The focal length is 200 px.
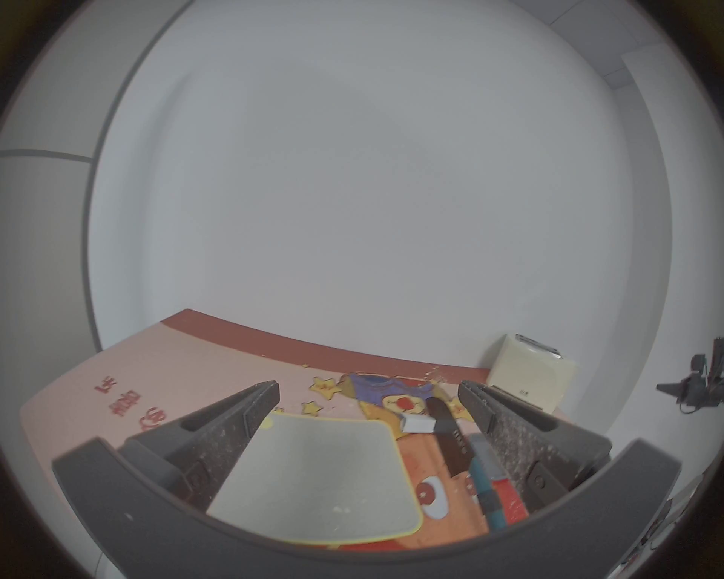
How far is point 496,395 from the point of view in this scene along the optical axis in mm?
67

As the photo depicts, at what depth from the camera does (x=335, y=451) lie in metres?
0.176

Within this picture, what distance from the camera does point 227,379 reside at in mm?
245

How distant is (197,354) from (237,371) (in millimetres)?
92

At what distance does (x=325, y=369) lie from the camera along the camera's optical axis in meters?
0.339

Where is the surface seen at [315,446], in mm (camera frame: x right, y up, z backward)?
(-47, -172, -177)

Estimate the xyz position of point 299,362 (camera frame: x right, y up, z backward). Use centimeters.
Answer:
(-10.7, -13.4, -33.7)

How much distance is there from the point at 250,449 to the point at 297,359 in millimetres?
195

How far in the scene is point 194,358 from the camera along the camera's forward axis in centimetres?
26.3

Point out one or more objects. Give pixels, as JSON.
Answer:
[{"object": "board", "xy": [324, 475]}]

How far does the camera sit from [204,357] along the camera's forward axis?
275 millimetres

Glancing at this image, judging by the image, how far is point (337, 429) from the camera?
206 mm

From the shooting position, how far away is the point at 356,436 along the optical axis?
0.199 m
